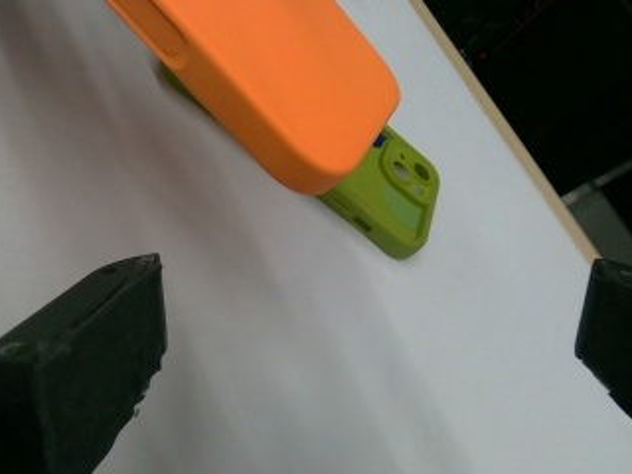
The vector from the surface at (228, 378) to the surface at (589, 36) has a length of 63 inches.
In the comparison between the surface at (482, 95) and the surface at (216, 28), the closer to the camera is the surface at (216, 28).
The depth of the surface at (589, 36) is 51 inches.
